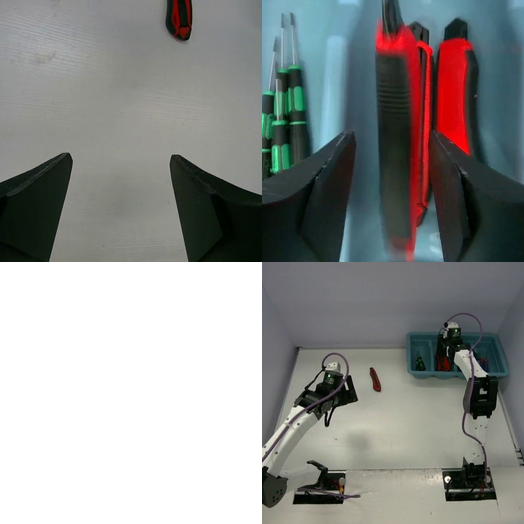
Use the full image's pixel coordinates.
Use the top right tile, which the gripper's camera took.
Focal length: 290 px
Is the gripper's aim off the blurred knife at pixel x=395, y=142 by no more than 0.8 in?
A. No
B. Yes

B. Yes

